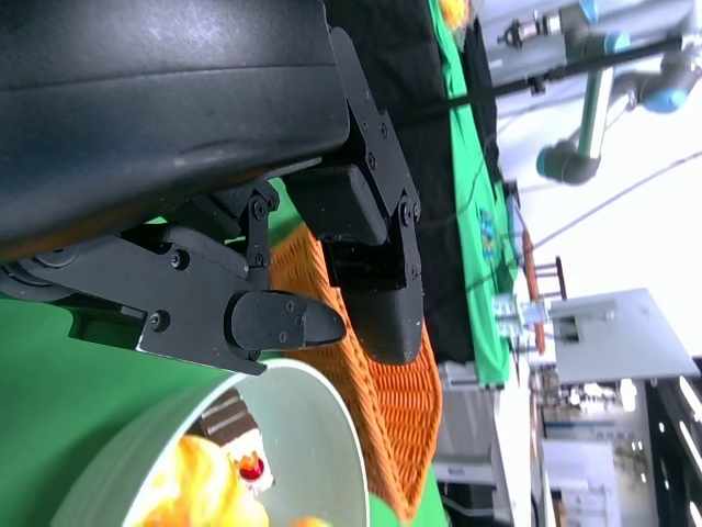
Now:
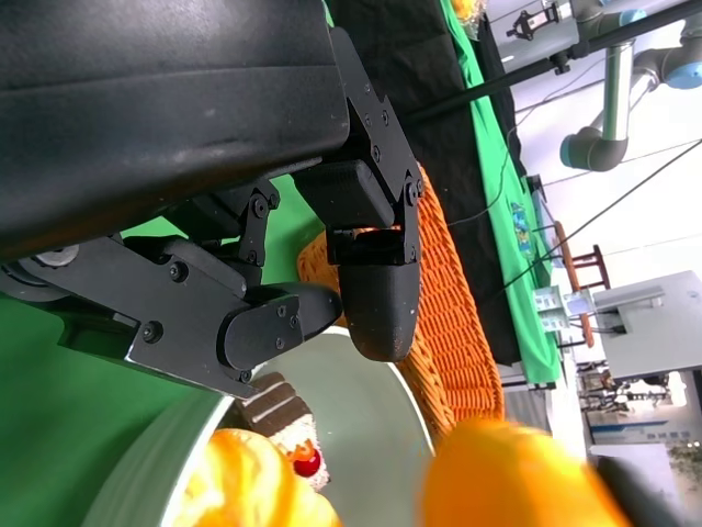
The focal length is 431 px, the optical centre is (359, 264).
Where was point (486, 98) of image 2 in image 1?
[466, 107]
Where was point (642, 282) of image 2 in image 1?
[599, 295]
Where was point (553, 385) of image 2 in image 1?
[502, 387]
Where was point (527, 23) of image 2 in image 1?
[517, 32]
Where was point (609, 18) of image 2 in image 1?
[595, 39]
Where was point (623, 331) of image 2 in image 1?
[576, 339]
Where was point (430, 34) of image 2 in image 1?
[417, 39]
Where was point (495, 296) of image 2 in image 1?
[455, 300]
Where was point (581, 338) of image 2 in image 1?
[534, 344]
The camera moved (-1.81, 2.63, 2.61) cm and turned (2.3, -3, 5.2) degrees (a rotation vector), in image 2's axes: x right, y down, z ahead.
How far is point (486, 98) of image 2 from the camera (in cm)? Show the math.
Same point in image 1: (466, 107)
Lens distortion: small
With the camera's turn undone = (466, 107) rotated by (-2.3, 3, -5.2) degrees = (475, 114)
Parallax in y = 114 - 98 = 16 px
Pixels from centre = 114 - 264 = -150 px
Depth = (focal length * move down - pixels from centre * move ahead) / parallax = (431 * 2.63 - (-150) * 2.61) / 16 = (1133.53 - (-391.5)) / 16 = 1525.03 / 16 = 95.3 cm
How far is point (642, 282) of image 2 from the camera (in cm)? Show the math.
Same point in image 1: (599, 295)
Lens distortion: small
With the camera's turn undone = (599, 295) rotated by (-2.3, 3, -5.2) degrees = (633, 290)
Parallax in x = 633 - 642 = -9 px, too small to triangulate
Estimated depth ~ 151.3 cm
